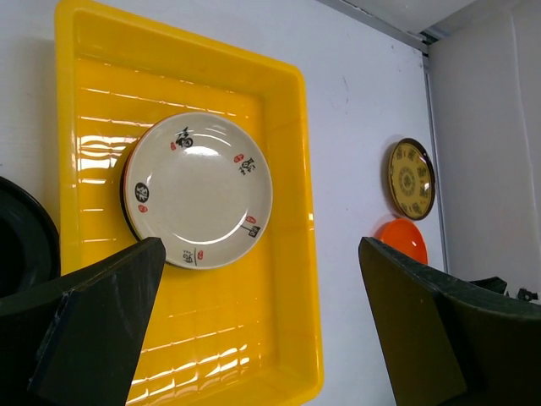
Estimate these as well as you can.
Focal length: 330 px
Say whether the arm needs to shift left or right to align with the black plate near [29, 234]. Going by the photo, left.
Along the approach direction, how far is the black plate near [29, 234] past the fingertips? Something like 2.5 inches.
